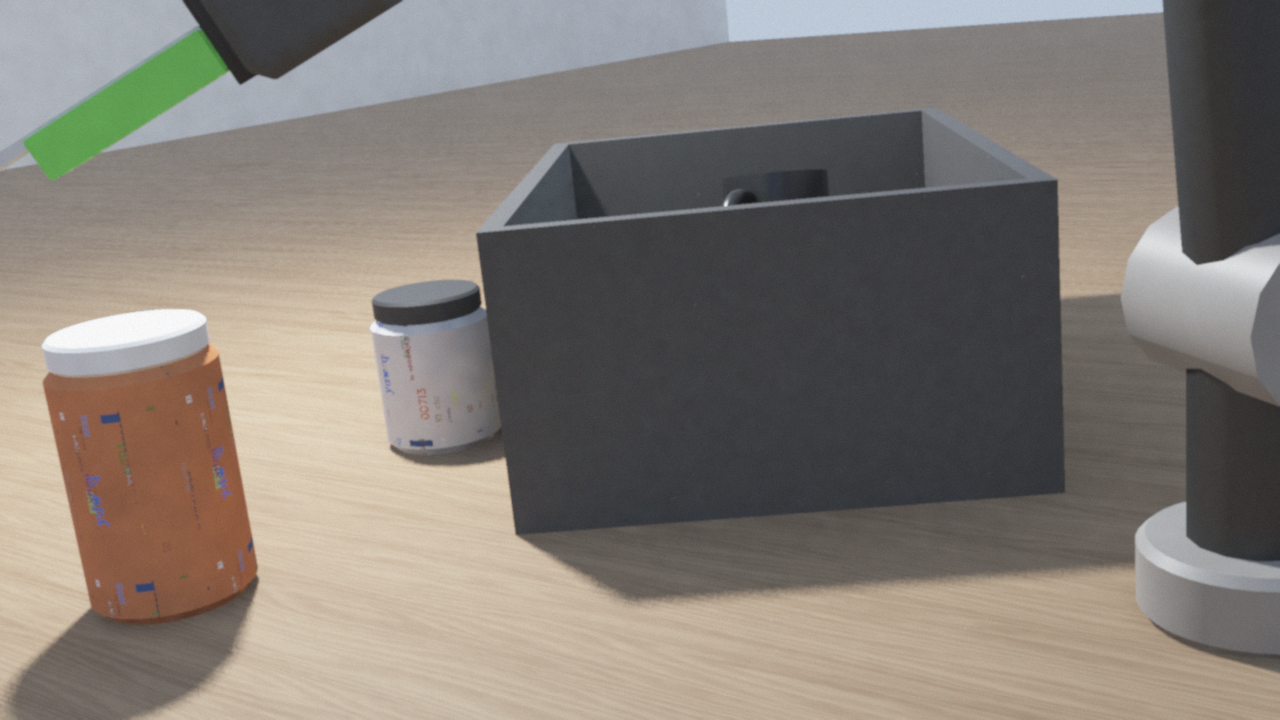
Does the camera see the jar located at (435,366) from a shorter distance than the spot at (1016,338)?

No.

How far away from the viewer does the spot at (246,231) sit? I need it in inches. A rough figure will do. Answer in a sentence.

In camera coordinates, the spot at (246,231) has a depth of 79 inches.

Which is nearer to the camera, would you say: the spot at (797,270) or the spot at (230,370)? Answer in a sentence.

Looking at the spot at (797,270) and the spot at (230,370), what sits nearer the lens is the spot at (797,270).

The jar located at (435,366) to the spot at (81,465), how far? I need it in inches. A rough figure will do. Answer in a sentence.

The real-world distance between the jar located at (435,366) and the spot at (81,465) is approximately 11 inches.

